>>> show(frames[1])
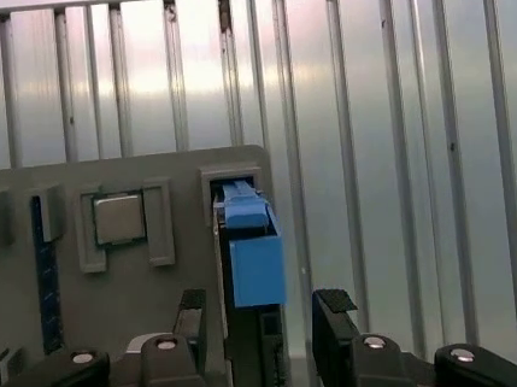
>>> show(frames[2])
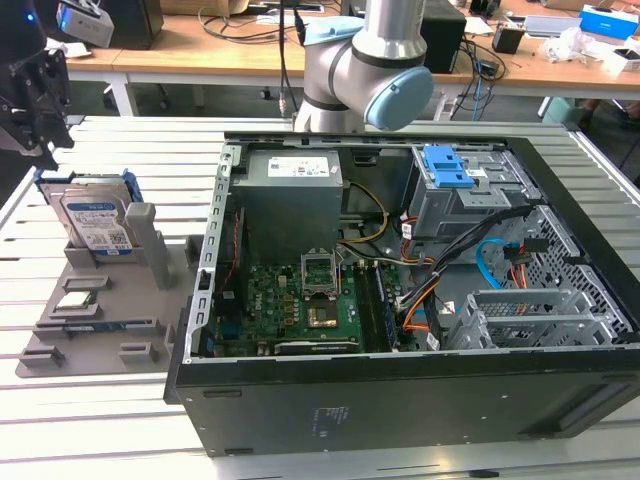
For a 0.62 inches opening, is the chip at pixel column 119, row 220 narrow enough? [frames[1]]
No.

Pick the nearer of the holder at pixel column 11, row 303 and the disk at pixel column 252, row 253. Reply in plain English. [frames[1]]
When the holder at pixel column 11, row 303 and the disk at pixel column 252, row 253 are compared by distance to the camera, the closer is the disk.

